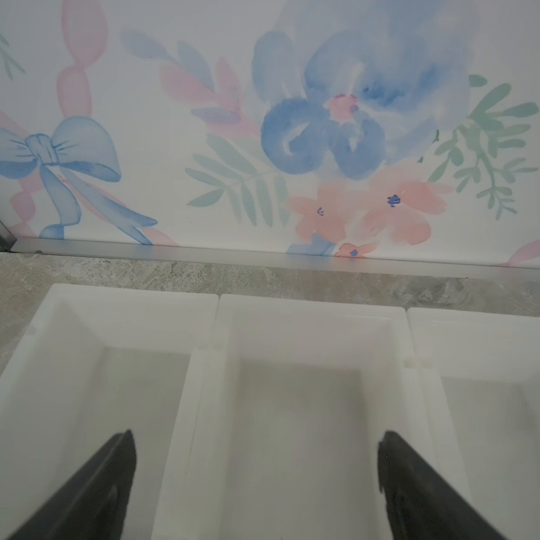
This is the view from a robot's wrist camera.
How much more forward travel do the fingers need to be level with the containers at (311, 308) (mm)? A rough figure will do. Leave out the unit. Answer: 111
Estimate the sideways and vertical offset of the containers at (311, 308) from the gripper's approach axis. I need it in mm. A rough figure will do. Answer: 38 to the right, then 25 down
